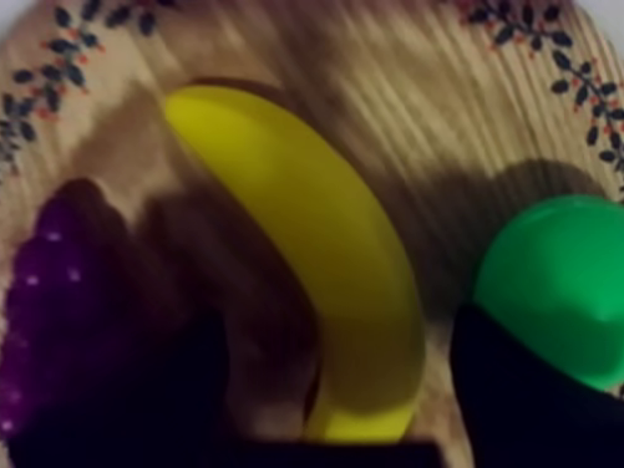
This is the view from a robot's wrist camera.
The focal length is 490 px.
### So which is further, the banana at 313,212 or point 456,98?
Point 456,98, by depth.

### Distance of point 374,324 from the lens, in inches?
I'd say 4.9 in.

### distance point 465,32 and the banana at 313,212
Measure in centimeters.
That's roughly 7.6 cm.

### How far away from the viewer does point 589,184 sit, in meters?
I'd say 0.153 m.

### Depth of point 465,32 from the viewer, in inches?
That's 5.4 in.

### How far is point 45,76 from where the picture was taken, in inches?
It's 5.1 in away.

